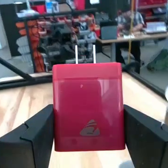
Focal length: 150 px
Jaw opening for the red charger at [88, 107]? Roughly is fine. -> 0.04 metres
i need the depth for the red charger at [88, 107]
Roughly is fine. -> 0.09 metres
